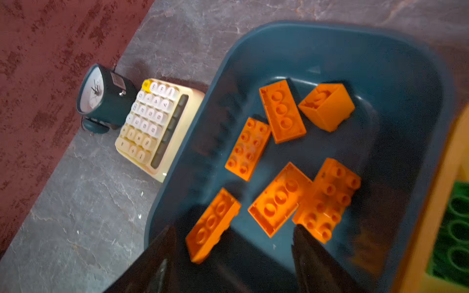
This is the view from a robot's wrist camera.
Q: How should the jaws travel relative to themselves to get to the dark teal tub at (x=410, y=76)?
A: right 12.4 cm, up 7.6 cm, forward 6.0 cm
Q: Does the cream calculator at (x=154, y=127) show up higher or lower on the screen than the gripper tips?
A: higher
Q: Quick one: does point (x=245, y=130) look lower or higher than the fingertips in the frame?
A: higher
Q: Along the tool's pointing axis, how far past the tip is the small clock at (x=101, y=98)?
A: 17.8 cm
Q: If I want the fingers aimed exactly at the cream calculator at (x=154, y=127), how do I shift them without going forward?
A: left 10.9 cm, up 0.4 cm
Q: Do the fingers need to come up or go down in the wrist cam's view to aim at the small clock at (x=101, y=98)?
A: up
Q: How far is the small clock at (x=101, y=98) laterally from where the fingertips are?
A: left 19.3 cm
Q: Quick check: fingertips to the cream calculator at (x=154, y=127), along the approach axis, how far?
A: 15.3 cm
